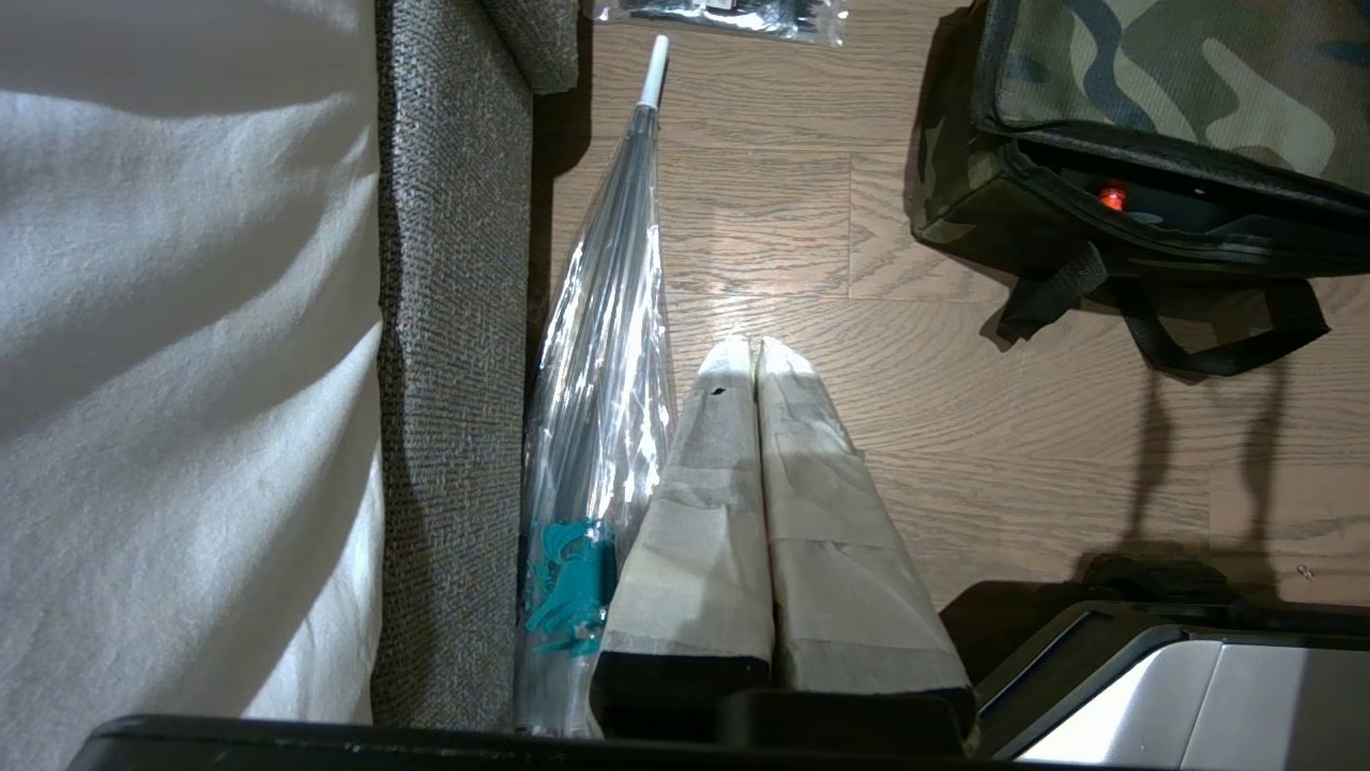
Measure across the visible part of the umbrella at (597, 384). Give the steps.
Physical span ≈ 11.5 cm
Edge pixels: (537, 376), (672, 394)
Span in the image = sqrt((672 - 537)^2 + (394 - 376)^2) = 136 px
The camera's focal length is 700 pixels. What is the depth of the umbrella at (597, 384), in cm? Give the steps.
Distance = focal length * physical span / span in the image = 700 * 11.5 / 136 = 59.2 cm
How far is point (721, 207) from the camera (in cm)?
62.6
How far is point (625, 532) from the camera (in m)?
0.542
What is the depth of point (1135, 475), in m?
0.599
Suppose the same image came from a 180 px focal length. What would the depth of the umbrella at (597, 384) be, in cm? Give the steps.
Distance = focal length * physical span / span in the image = 180 * 11.5 / 136 = 15.2 cm
